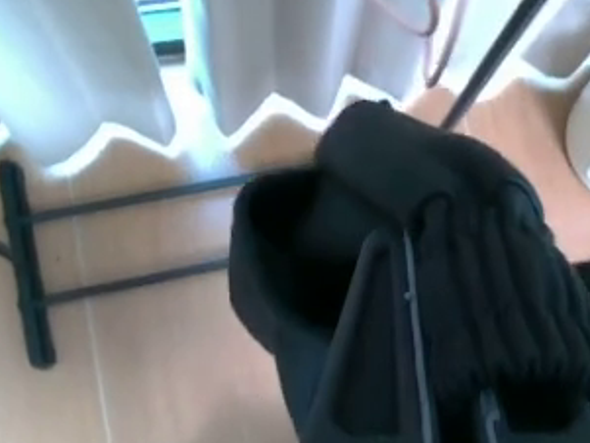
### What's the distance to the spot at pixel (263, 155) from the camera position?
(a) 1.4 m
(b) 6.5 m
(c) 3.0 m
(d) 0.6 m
a

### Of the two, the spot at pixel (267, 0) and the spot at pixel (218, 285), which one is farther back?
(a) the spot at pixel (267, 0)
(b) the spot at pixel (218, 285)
b

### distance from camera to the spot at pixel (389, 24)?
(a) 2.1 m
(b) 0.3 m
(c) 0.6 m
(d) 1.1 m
d

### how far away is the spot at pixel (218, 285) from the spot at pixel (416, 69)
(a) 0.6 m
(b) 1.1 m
a

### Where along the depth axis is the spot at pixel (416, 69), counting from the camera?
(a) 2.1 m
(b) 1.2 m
b

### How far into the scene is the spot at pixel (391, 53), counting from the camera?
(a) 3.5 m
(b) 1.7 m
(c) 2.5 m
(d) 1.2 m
d

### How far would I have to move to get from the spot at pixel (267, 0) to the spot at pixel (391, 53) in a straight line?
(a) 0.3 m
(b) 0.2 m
a

